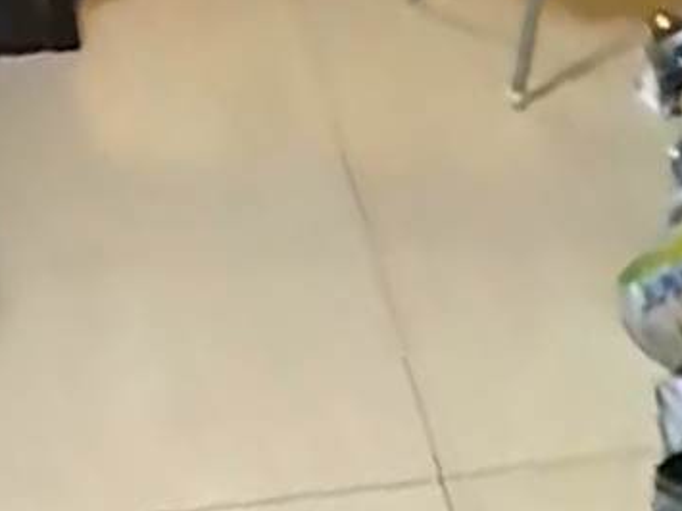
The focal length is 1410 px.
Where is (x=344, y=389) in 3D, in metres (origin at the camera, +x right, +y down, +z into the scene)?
(0.004, 0.127, 1.355)

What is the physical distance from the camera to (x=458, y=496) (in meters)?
1.400

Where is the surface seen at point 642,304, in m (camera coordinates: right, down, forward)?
(0.332, 0.054, 1.536)

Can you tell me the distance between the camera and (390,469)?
1375mm

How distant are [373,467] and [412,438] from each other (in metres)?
0.049

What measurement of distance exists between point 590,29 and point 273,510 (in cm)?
128.8

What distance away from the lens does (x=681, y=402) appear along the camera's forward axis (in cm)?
141.2

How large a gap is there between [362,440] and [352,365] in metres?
0.082

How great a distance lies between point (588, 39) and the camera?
7.824 ft

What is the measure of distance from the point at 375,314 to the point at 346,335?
0.117 feet

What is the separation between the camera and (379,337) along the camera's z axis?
1.302 meters

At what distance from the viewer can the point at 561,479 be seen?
1.415 m

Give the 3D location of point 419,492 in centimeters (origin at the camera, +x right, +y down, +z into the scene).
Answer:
(7.7, 23.1, 138.0)

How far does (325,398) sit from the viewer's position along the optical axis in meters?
1.369

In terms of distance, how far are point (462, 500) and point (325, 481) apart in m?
0.136

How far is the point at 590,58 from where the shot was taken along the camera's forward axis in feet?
7.629

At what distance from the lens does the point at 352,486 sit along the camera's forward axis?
139.1 cm
